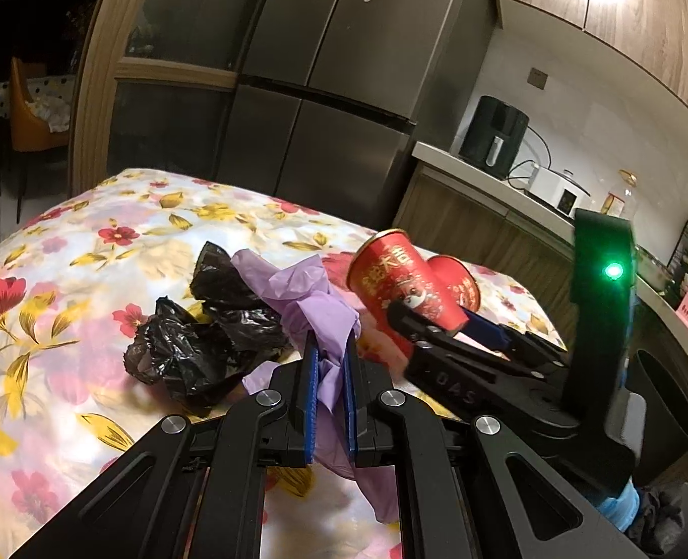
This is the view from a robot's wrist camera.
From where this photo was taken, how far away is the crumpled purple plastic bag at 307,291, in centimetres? Roughly 12 centimetres.
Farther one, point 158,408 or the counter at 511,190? The counter at 511,190 is the more distant one.
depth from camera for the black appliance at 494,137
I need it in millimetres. It's about 967 millimetres away.
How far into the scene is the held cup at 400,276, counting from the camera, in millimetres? Looks like 210 millimetres.
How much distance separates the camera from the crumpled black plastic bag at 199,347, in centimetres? Roughly 14 centimetres.
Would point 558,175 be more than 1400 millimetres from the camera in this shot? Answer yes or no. no
